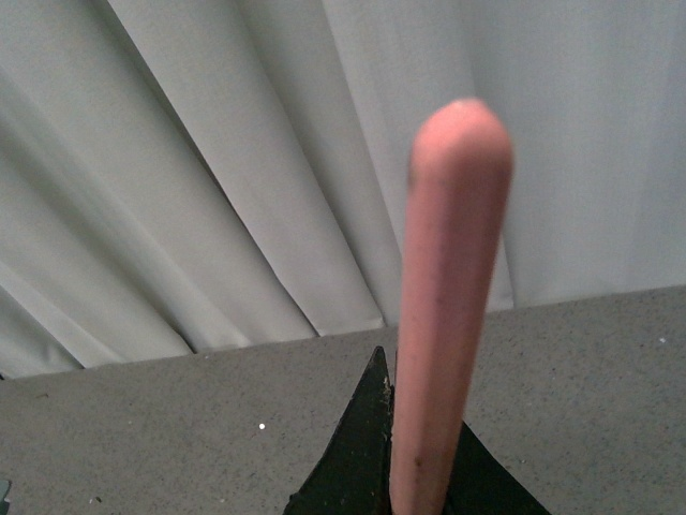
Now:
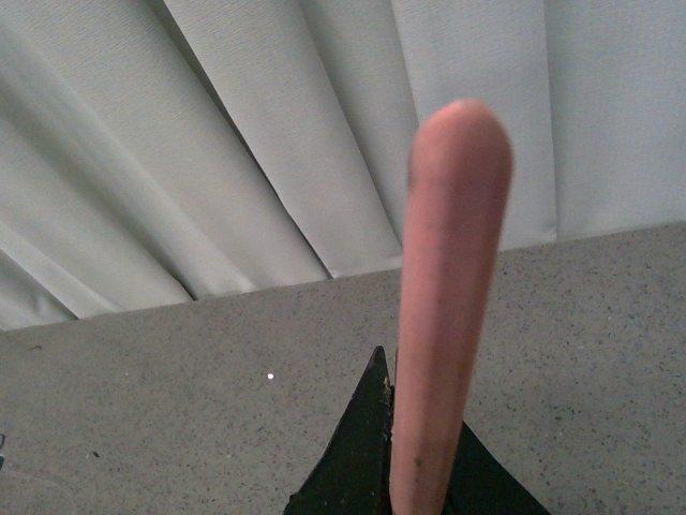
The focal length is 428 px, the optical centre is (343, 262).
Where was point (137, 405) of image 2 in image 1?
[139, 452]
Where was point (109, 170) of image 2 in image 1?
[126, 241]
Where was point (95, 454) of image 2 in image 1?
[98, 499]
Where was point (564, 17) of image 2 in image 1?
hidden
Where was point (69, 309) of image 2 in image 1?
[76, 359]
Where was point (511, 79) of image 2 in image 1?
hidden
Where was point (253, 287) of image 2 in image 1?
[248, 342]
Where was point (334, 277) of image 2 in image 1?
[321, 335]
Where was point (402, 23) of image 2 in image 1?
[371, 147]
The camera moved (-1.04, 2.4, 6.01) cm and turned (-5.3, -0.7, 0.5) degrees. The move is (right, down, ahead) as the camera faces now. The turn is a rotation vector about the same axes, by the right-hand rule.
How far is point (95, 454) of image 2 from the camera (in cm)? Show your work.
Same point in image 1: (98, 499)
Lens distortion: small
Corrected for the turn = (98, 499) rotated by (5.3, 0.7, -0.5) degrees = (117, 450)
Shift in x = 117 − 95 = 22 px
Pixels from centre = 117 − 343 = -226 px
Depth = (focal length × move right − pixels from centre × move ahead) / shift = (428 × (-1.04) − (-226) × 6.01) / 22 = (-445.12 − (-1358.26)) / 22 = 913.14 / 22 = 41.5 cm
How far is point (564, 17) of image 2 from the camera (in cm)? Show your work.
Same point in image 1: hidden, so can't triangulate
Depth by eye ≈ 26.6 cm
